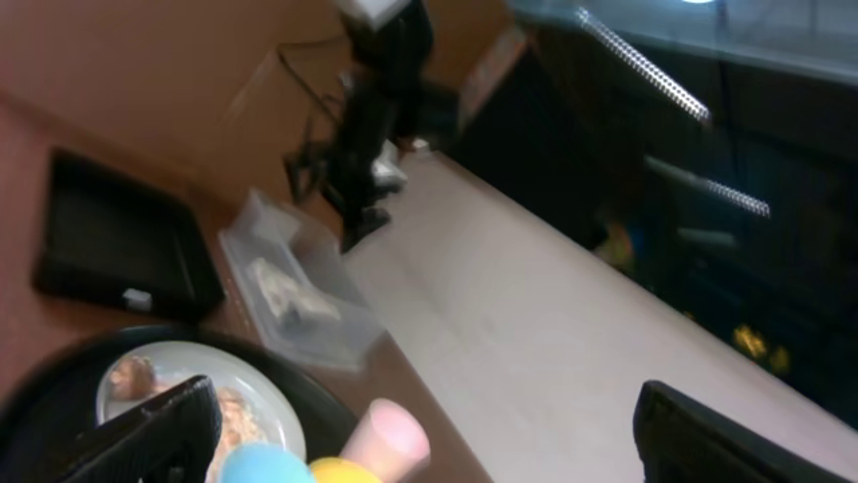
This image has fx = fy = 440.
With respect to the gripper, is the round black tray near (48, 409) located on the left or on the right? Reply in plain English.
Aligning the TCP with the round black tray requires a shift to the left.
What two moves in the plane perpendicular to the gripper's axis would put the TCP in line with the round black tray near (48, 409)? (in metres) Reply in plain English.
In the gripper's frame, pointing the fingers straight at the round black tray near (48, 409) calls for a shift of 0.273 m to the left and 0.170 m down.
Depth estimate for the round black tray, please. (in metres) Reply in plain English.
The round black tray has a depth from the camera of 0.311 m.
